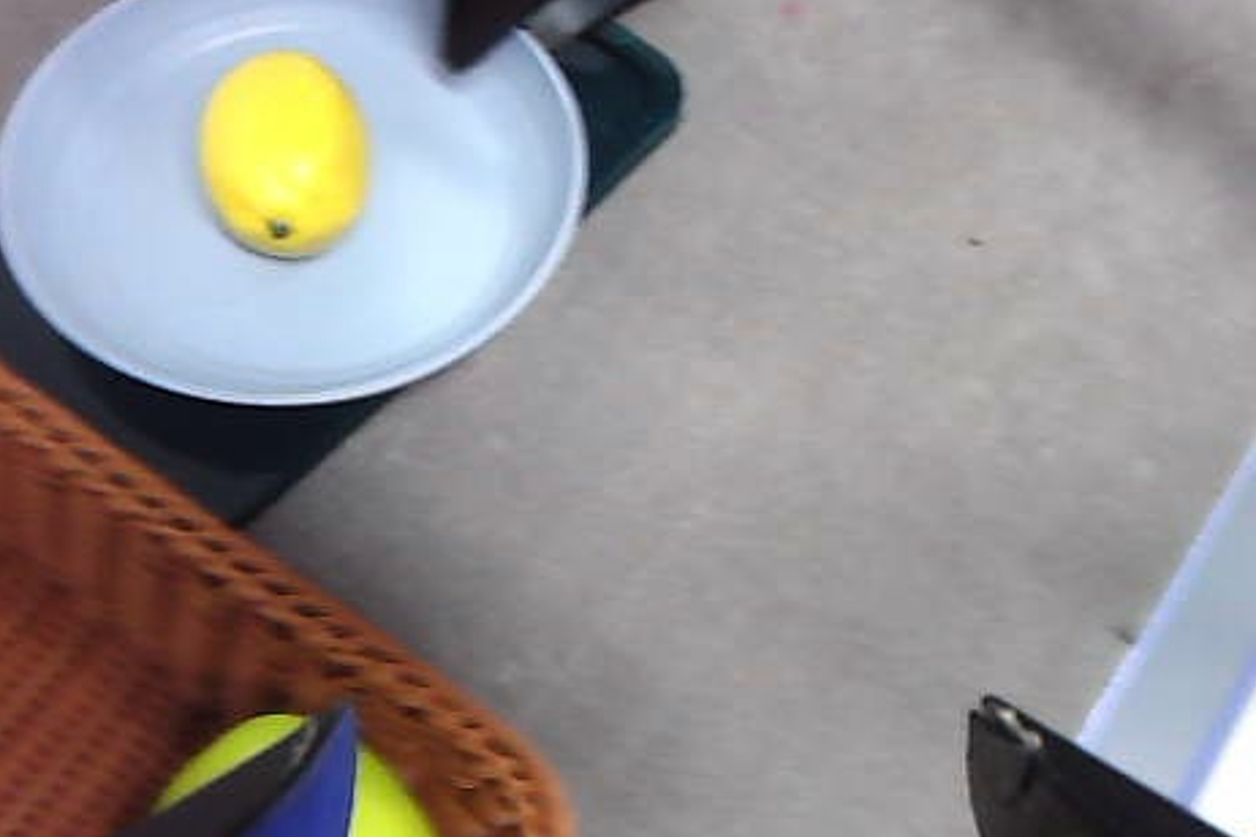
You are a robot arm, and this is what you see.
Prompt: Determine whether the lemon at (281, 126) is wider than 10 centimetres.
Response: Nope

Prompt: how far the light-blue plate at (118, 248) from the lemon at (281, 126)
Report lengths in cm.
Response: 8.1 centimetres

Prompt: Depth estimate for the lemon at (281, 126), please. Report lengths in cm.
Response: 40.8 centimetres

